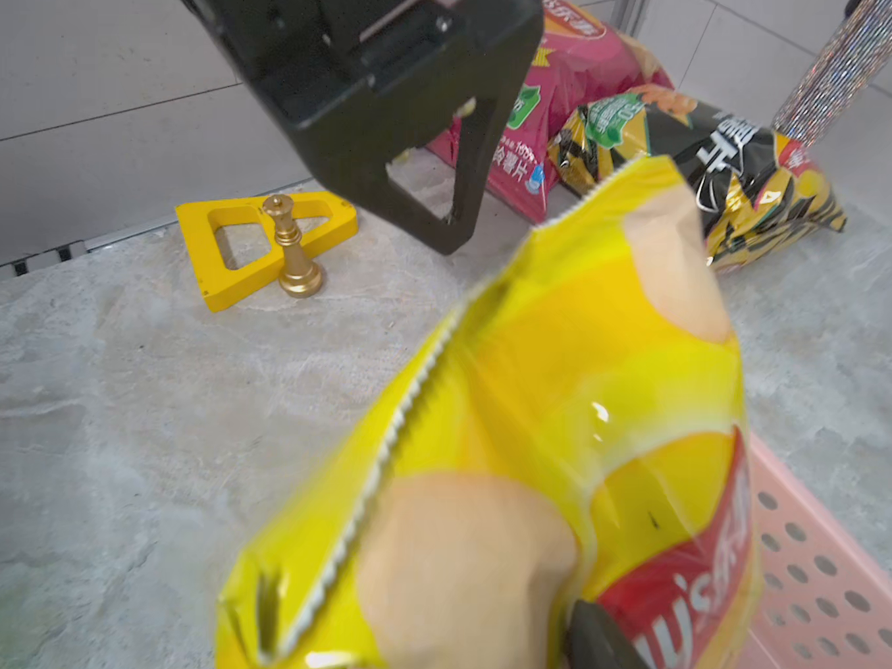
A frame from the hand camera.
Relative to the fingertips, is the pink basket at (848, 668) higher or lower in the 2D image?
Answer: lower
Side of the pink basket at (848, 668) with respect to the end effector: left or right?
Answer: right
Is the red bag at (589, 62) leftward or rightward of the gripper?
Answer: right
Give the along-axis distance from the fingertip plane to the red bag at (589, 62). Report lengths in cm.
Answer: 36.0
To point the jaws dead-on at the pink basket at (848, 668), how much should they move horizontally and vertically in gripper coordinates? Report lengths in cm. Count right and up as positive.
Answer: (16.7, -10.6)
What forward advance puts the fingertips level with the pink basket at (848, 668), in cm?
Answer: 5.6
